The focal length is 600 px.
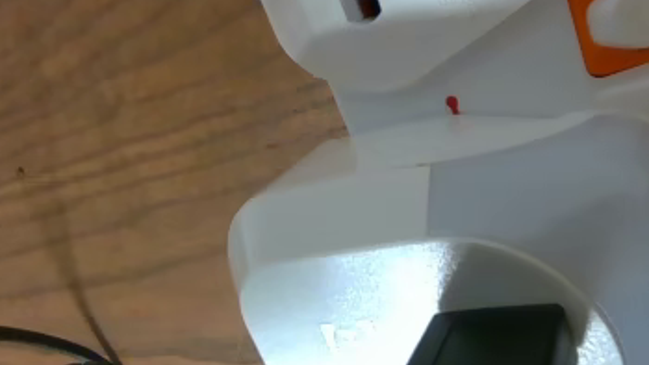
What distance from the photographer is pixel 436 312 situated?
2.92 inches

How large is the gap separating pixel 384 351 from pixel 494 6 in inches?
1.99

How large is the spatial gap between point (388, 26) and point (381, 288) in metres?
0.041

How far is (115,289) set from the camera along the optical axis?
0.667 ft

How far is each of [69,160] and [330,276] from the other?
0.130 m

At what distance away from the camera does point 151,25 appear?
149 millimetres

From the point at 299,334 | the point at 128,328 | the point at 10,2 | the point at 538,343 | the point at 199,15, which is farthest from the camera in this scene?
the point at 128,328

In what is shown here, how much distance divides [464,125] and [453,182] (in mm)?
20

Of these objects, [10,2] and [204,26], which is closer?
[204,26]

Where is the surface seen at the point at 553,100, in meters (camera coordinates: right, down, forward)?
(0.035, -0.012, 0.088)

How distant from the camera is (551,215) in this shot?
6.7 cm

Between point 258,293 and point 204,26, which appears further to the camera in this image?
point 204,26

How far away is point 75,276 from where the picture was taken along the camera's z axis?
210 millimetres

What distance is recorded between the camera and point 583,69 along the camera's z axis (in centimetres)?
8.5

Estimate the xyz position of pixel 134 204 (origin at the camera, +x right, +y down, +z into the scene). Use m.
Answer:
(-0.055, 0.006, 0.181)

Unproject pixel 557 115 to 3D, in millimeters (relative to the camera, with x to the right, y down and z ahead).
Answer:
(36, -10, 89)

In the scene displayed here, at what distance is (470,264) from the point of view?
7.0cm

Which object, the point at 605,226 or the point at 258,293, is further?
the point at 258,293

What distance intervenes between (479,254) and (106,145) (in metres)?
0.133

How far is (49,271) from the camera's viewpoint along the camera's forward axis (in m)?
0.215

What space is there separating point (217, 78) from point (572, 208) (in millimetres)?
101

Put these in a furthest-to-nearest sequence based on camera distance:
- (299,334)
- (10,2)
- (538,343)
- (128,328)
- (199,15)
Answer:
(128,328) → (10,2) → (199,15) → (299,334) → (538,343)

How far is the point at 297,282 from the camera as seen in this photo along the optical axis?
0.083 metres
